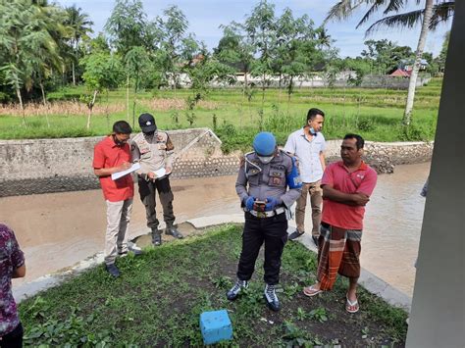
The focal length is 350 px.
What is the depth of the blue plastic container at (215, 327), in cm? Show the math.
Endpoints: (215, 310), (215, 343)
True span ~ 25.3 cm
Span in the image = 343 - 310 = 33 px
Depth = focal length * true span / span in the image = 350 * 25.3 / 33 = 268.3 cm
